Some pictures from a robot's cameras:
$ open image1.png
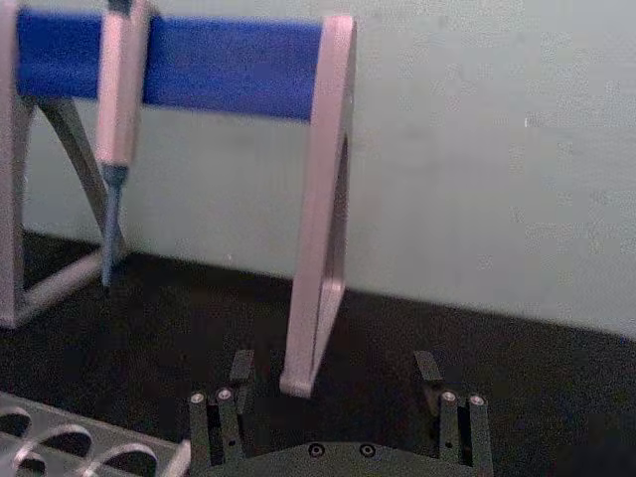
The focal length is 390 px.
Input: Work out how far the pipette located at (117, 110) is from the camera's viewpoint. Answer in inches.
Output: 10.9 inches
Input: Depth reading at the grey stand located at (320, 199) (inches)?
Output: 10.9 inches
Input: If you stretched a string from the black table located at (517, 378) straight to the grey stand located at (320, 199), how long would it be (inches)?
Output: 9.3 inches
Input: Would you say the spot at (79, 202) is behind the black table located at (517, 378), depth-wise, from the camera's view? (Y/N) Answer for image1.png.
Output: Y
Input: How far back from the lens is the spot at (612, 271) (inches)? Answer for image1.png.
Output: 15.4 inches
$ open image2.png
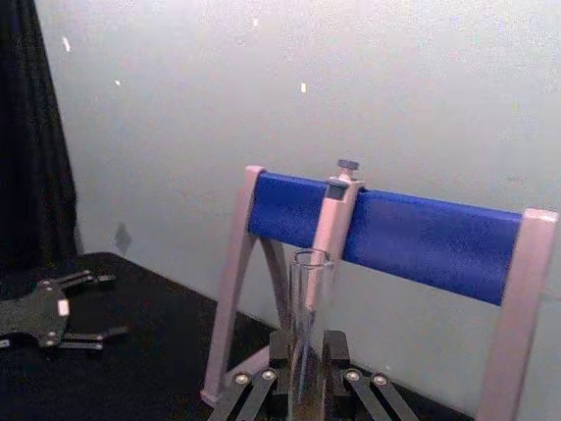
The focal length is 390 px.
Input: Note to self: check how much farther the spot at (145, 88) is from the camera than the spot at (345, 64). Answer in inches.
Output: 9.7 inches
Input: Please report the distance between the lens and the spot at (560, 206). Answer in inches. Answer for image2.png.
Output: 13.5 inches
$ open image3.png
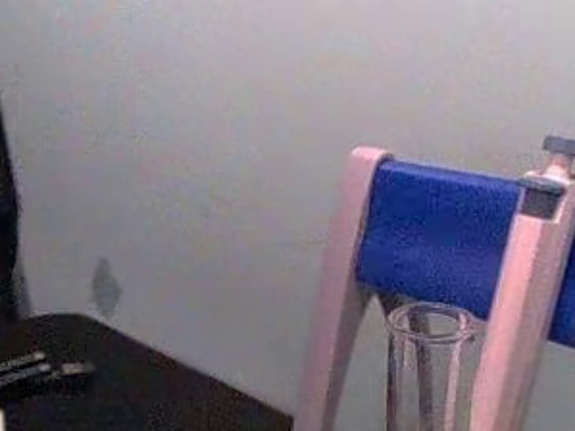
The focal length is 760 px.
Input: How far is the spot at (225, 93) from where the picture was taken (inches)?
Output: 26.4 inches
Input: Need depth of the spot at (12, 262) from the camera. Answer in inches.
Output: 41.1 inches
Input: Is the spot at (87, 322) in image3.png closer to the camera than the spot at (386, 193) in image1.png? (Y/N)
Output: N
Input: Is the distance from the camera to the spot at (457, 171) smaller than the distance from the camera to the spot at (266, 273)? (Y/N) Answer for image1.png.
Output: Y
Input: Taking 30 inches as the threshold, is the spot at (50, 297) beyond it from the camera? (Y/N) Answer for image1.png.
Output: N
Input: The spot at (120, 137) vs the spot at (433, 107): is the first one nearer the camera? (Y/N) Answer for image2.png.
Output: N
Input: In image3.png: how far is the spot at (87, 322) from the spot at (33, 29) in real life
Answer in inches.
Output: 13.1 inches
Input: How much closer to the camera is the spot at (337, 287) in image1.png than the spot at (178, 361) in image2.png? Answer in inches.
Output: 3.8 inches
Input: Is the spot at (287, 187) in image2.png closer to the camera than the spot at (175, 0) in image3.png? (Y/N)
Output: Y
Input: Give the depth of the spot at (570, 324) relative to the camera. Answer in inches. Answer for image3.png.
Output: 12.6 inches
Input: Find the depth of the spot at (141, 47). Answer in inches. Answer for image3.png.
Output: 29.4 inches
